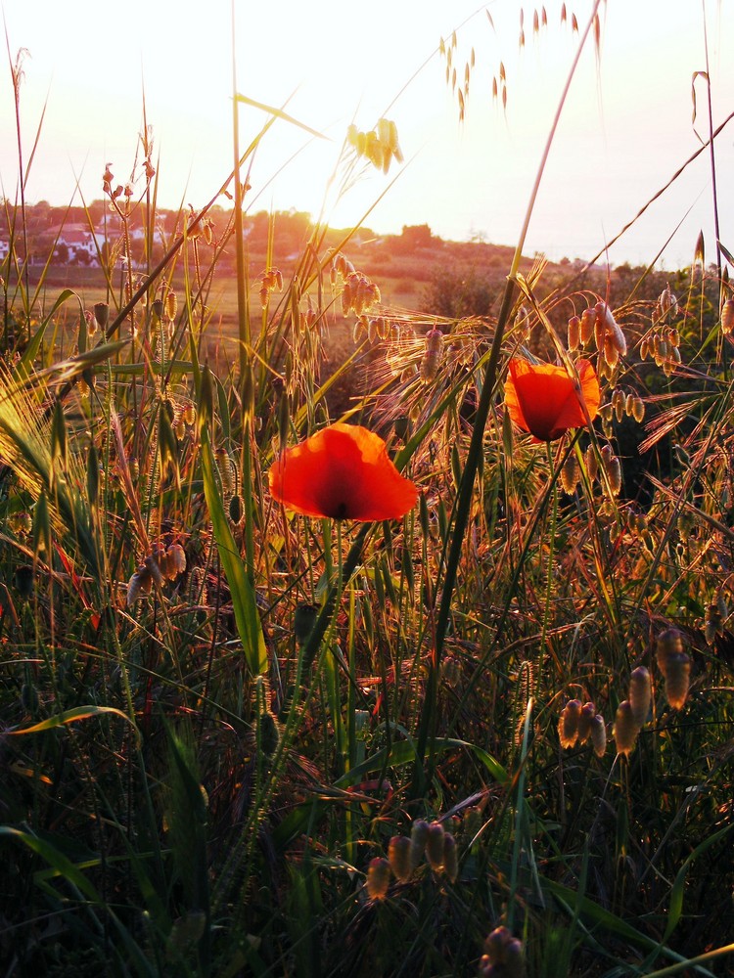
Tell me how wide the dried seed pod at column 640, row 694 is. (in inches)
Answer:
Approximately 0.3 in.
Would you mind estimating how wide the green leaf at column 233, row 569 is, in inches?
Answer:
Approximately 0.4 in.
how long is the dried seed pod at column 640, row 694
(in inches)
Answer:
Approximately 0.8 in.
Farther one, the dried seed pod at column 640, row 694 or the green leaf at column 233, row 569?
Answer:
The green leaf.
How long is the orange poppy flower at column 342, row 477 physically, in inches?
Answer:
Approximately 2.6 in.
